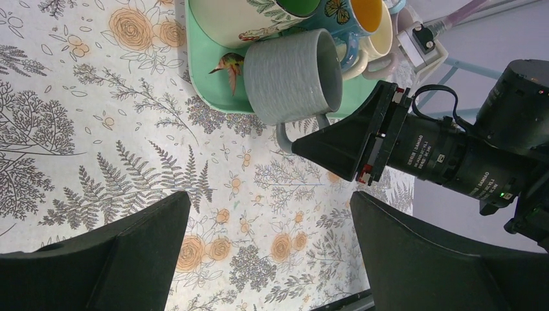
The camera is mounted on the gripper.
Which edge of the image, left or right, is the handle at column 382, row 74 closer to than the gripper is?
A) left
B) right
B
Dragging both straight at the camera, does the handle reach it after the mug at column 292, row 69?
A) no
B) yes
B
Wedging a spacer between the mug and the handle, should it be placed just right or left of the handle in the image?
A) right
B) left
B
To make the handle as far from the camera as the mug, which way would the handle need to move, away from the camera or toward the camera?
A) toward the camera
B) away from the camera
A
